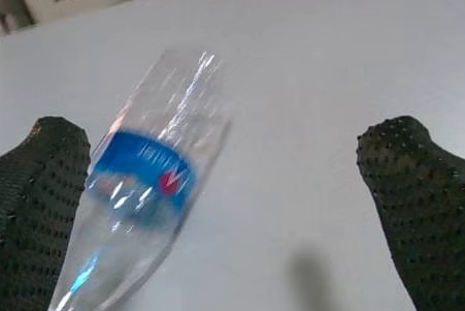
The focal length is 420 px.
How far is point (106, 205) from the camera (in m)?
0.192
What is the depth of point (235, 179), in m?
0.231
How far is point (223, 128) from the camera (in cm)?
26.6
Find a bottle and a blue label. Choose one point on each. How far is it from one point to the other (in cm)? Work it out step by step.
Bottle: at (158, 151), depth ≈ 20.1 cm
Blue label: at (139, 172), depth ≈ 19.4 cm
Offset in the image plane ≈ 1.2 cm
Depth offset = 20.1 − 19.4 = 0.7 cm
Distance = √(offset in the image plane² + depth offset²) = √(1.2² + 0.7²) = 1.4 cm
